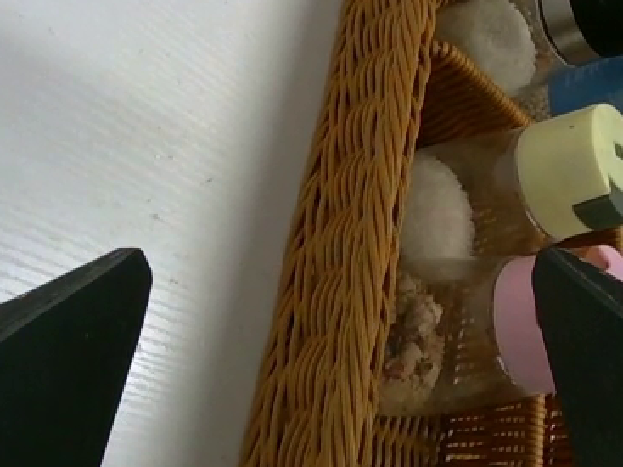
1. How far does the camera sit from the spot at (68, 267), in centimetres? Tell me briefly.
The estimated depth of the spot at (68, 267) from the camera is 21.7 centimetres.
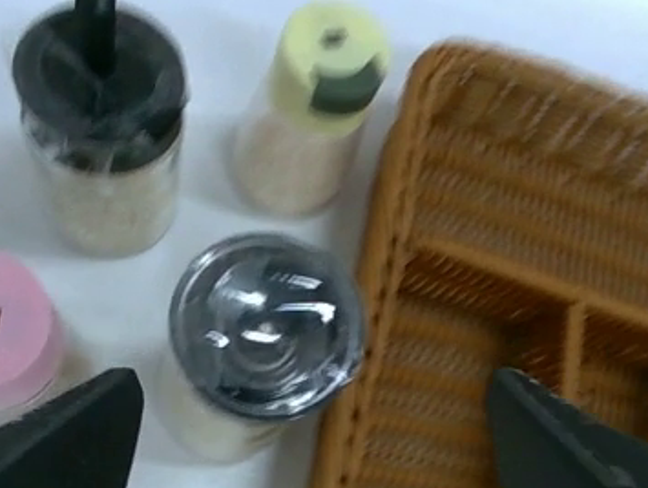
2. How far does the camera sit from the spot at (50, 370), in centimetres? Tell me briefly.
The estimated depth of the spot at (50, 370) from the camera is 24.0 centimetres.
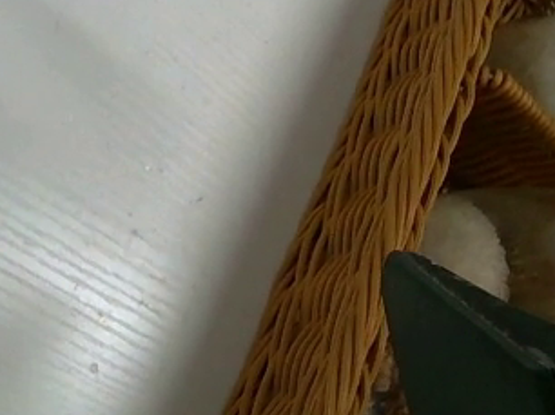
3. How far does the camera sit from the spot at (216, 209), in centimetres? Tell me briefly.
The estimated depth of the spot at (216, 209) from the camera is 25.4 centimetres.
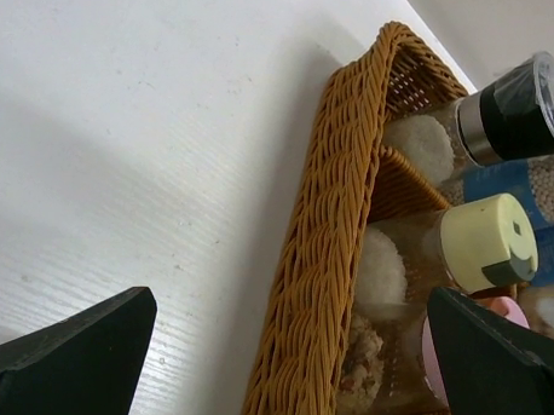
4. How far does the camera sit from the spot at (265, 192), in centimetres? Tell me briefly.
The estimated depth of the spot at (265, 192) from the camera is 28.9 centimetres.
